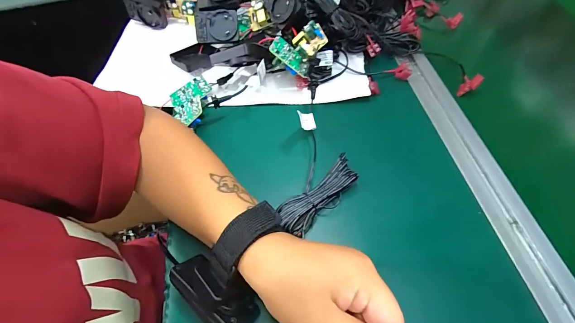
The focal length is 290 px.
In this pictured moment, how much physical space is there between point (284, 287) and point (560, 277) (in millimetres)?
239

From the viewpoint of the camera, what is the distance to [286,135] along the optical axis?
13.10 inches

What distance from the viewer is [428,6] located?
44.0 cm

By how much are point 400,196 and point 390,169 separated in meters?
0.03

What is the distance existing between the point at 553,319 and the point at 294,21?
0.39m

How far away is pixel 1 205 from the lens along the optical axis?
0.546ft

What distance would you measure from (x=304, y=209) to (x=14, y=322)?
0.20 meters

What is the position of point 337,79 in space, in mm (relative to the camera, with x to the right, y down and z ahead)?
(64, -106, 375)

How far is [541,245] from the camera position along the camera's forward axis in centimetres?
25.9

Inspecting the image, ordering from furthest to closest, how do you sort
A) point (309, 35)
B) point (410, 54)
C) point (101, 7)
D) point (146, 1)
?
1. point (101, 7)
2. point (146, 1)
3. point (410, 54)
4. point (309, 35)

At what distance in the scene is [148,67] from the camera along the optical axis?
547 millimetres

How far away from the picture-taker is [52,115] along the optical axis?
0.648ft

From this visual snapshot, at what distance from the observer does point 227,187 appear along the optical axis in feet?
0.74

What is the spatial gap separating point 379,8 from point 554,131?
96.4 cm

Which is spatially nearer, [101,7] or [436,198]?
[436,198]

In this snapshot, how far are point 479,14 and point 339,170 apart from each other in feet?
2.51

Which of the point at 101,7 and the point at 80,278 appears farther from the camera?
the point at 101,7

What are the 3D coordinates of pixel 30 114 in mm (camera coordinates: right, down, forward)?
(-164, -30, 185)

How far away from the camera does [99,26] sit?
0.84 m

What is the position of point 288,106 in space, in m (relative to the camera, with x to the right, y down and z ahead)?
(0.001, -0.068, 0.358)

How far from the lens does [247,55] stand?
1.062 feet

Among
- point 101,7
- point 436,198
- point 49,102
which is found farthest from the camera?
point 101,7
